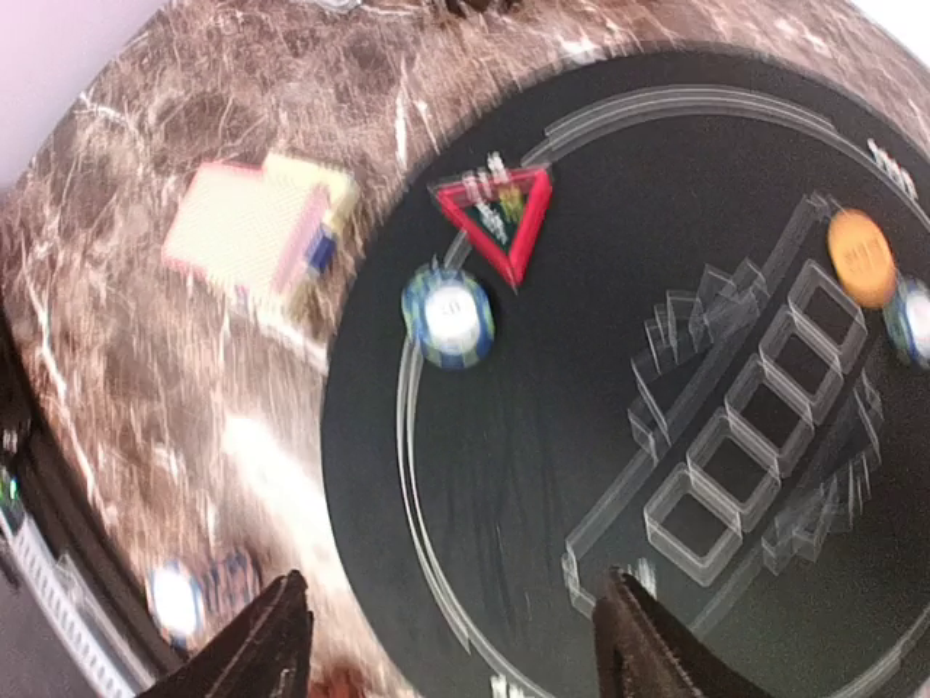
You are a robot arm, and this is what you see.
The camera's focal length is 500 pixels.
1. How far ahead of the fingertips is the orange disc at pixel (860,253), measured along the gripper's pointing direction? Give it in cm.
It's 16.6 cm.
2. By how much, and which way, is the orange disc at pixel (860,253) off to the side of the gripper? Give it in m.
For the orange disc at pixel (860,253): 0.244 m right.
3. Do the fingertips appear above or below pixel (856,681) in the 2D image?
In the 2D image, the fingertips are above pixel (856,681).
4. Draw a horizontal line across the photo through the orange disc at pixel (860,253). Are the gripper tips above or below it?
In the photo, the gripper tips are below the orange disc at pixel (860,253).
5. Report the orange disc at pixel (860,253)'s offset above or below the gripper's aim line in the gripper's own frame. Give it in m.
The TCP, moving up or down in the end effector's frame to center on the orange disc at pixel (860,253), needs to go 0.042 m up.
